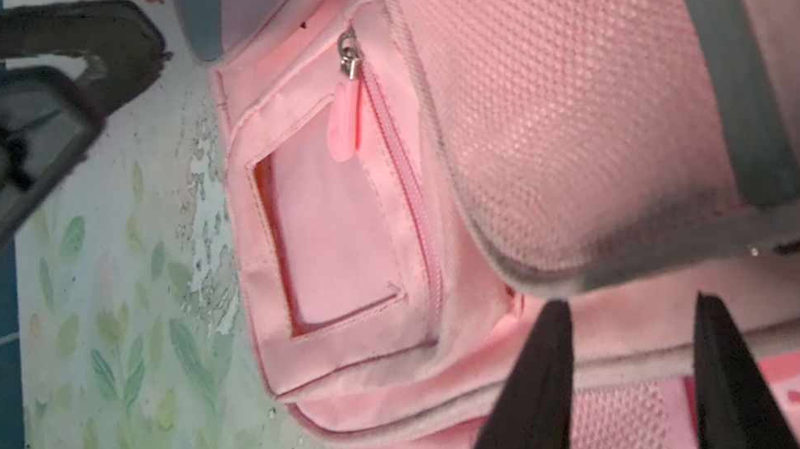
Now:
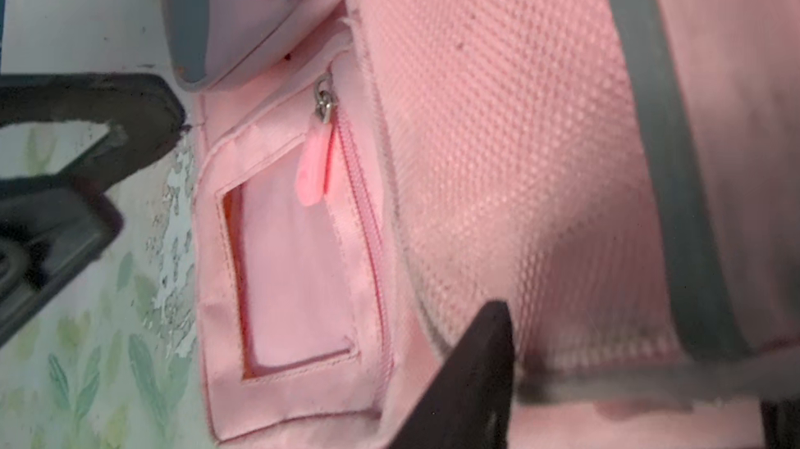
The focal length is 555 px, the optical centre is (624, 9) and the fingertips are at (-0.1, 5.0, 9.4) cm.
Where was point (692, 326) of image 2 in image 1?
[752, 176]
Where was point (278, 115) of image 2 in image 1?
[302, 79]
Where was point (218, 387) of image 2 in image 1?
[268, 347]
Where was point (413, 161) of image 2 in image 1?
[454, 86]
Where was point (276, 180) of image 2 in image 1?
[305, 147]
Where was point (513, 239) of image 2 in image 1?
[564, 141]
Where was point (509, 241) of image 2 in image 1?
[560, 143]
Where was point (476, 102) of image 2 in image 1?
[516, 15]
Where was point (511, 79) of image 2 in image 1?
out of view
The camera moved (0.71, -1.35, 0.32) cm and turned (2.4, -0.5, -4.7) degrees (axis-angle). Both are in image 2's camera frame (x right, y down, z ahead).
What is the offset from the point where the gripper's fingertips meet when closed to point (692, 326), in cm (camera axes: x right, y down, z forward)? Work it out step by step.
In image 1: (752, 176)
Lens distortion: small, but non-square pixels can throw off triangulation
Estimated depth ≈ 7.7 cm
Right of the camera ≈ 0.9 cm
Down from the camera ≈ 4.1 cm
Offset = (right, down, depth) - fingertips = (0.9, 4.1, 7.7) - (-0.1, 5.0, 9.4) = (1.0, -0.9, -1.7) cm
Would closing now pinch that exact spot? maybe
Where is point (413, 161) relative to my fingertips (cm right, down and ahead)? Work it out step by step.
In image 1: (454, 86)
Lens distortion: small, but non-square pixels can throw off triangulation
Estimated depth ≈ 12.2 cm
Right of the camera ≈ -4.7 cm
Down from the camera ≈ 3.1 cm
Offset = (right, down, depth) - fingertips = (-4.7, 3.1, 12.2) - (-0.1, 5.0, 9.4) = (-4.6, -1.9, 2.8) cm
Would closing now pinch that exact spot? no
